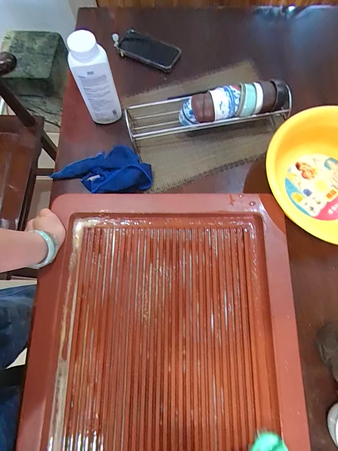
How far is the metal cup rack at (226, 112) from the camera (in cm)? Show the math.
Edge pixels: (126, 127), (291, 94)
Physical span ≈ 38.2 cm
Span in the image = sqrt((291 - 126)^2 + (127 - 94)^2) = 168 px
Focal length ≈ 250 px
Distance = focal length * physical span / span in the image = 250 * 38.2 / 168 = 56.8 cm
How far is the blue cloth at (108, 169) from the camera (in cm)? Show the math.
Edge pixels: (50, 176), (152, 174)
Physical span ≈ 23.1 cm
Span in the image = sqrt((152 - 50)^2 + (176 - 174)^2) = 102 px
Distance = focal length * physical span / span in the image = 250 * 23.1 / 102 = 56.6 cm
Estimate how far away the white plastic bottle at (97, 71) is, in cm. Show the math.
Edge pixels: (79, 29), (105, 124)
Physical span ≈ 20.9 cm
Span in the image = sqrt((105 - 79)^2 + (124 - 29)^2) = 98 px
Distance = focal length * physical span / span in the image = 250 * 20.9 / 98 = 53.3 cm
